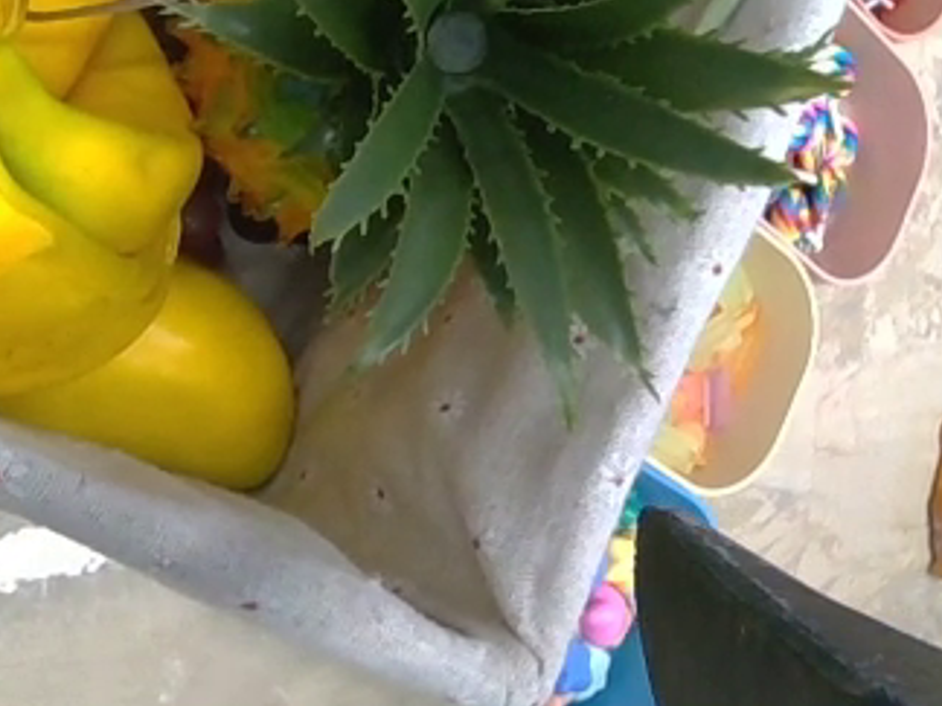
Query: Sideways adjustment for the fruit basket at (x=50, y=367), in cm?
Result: Roughly 4.8 cm left.
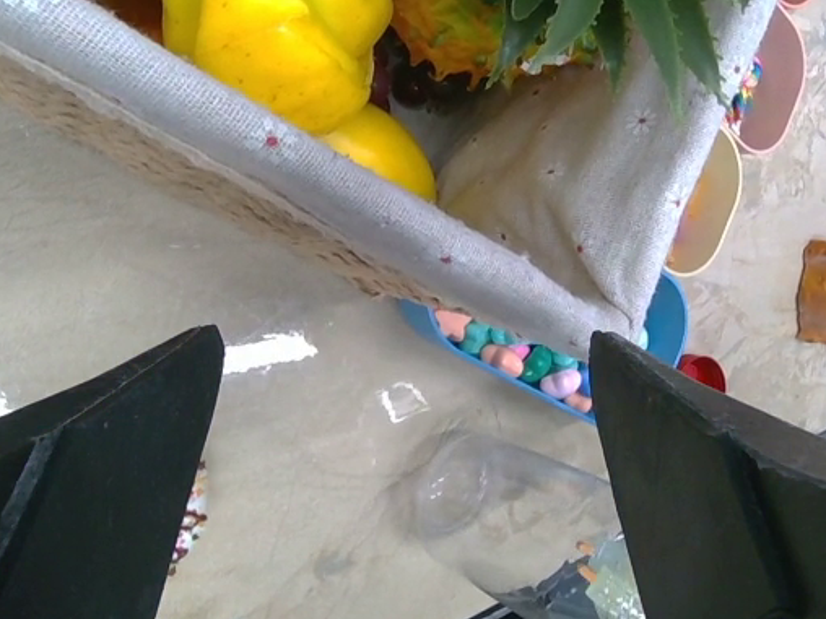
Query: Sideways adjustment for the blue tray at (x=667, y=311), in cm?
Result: Roughly 15.5 cm right.
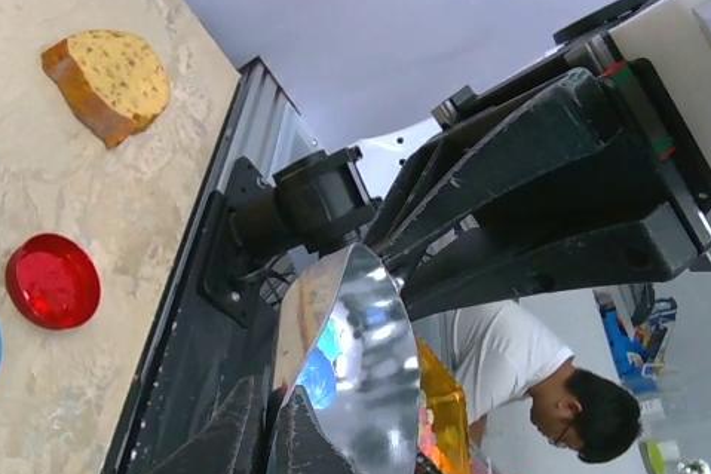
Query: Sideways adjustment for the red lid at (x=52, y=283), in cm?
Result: Roughly 16.1 cm left.
